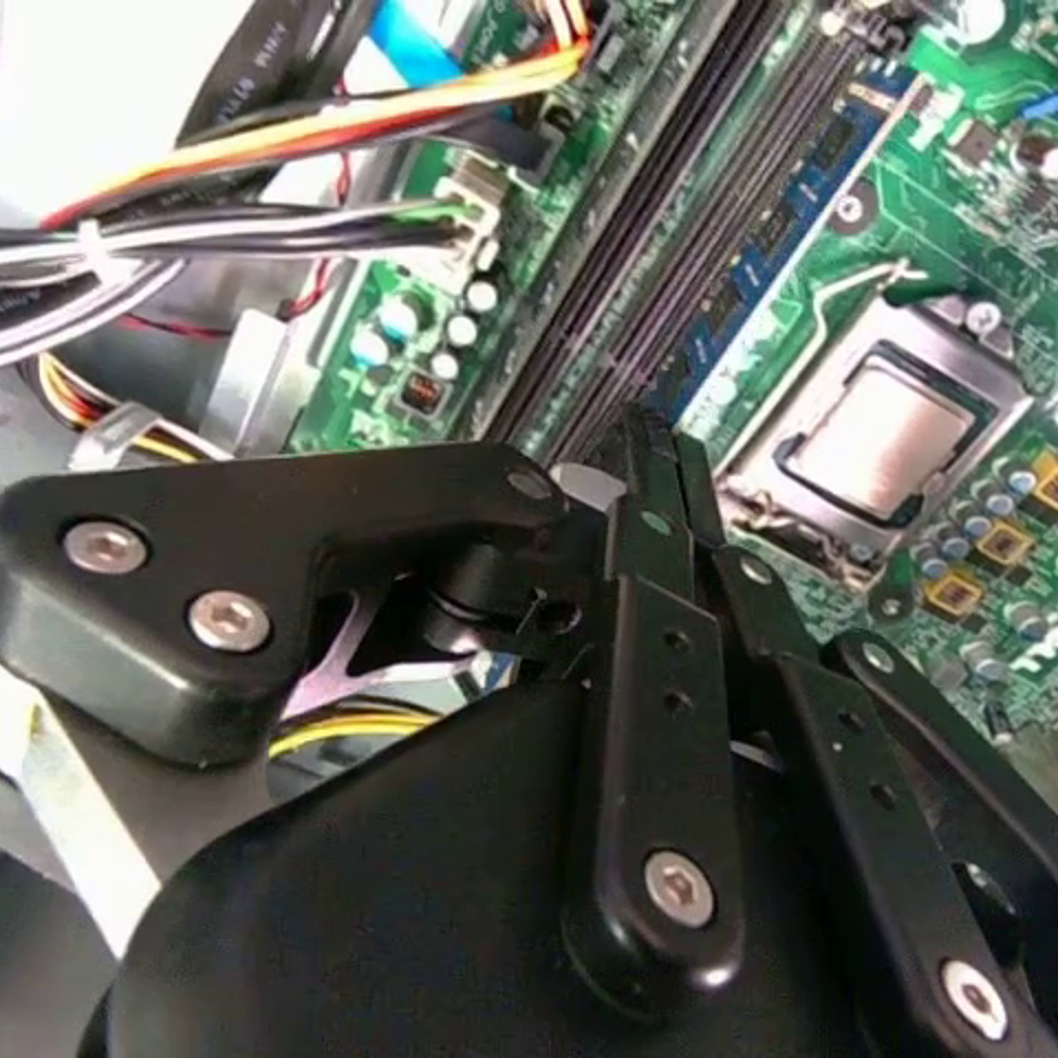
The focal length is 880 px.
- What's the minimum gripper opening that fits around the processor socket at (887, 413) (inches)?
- Something like 2.6 in.
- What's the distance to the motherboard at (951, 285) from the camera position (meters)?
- Roughly 0.185 m.
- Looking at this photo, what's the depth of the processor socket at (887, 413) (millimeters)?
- 196 mm or so.
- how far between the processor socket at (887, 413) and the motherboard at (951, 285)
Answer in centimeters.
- Around 3.0 cm, point to point.
